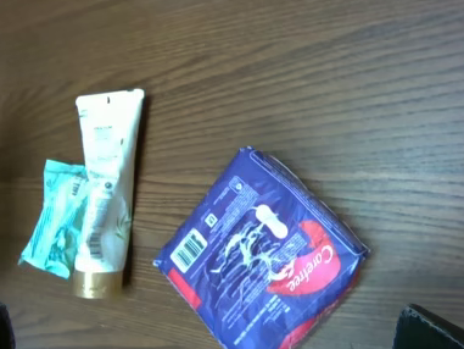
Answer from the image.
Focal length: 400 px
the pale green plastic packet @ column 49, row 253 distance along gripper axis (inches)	10.0
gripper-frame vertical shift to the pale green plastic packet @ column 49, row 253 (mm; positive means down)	159
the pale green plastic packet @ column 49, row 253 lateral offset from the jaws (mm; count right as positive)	-153
